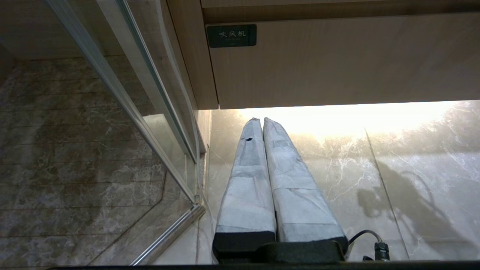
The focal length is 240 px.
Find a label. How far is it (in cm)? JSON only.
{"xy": [227, 36], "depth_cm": 45.9}
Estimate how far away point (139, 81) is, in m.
0.362
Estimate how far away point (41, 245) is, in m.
0.614
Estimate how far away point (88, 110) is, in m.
0.825
